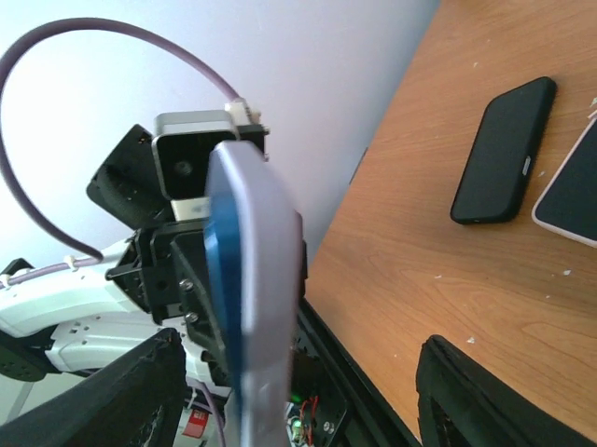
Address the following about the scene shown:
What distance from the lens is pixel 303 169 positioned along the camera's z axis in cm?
76.0

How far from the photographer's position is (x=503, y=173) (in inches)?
13.24

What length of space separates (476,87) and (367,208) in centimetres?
22.8

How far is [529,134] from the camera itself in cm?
32.7

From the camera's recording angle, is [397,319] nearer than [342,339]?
Yes

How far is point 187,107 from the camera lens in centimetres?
69.0

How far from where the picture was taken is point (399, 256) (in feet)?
1.47

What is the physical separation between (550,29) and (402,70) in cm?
41.6

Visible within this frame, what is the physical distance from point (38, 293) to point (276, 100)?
1.733 feet

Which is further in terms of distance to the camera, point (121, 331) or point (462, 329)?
point (121, 331)

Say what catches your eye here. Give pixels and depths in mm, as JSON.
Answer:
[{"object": "case", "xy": [266, 270], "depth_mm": 77}]

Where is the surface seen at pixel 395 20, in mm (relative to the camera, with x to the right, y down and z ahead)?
(203, -423, 758)

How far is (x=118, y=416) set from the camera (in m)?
0.06

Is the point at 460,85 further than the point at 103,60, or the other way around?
the point at 103,60

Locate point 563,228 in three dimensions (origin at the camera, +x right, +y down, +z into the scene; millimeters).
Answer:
(191, 5, 259)

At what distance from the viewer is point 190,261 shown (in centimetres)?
18.6

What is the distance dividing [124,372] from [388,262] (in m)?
0.43

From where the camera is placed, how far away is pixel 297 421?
1.488 feet
